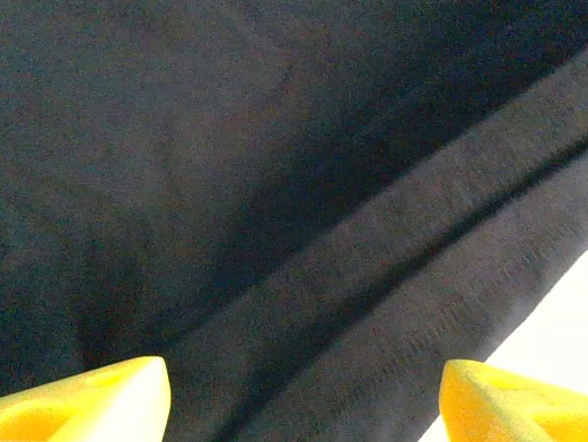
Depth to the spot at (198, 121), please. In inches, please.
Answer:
Somewhere near 8.8 in.
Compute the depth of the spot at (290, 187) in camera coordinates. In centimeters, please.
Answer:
Around 22.3 cm.
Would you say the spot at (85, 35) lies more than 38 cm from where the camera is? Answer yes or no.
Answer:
no
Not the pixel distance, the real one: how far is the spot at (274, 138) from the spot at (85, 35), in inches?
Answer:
Best guess: 4.2 in.
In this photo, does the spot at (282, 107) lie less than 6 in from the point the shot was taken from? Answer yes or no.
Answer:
no
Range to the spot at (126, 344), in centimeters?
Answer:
Around 17.8 cm.
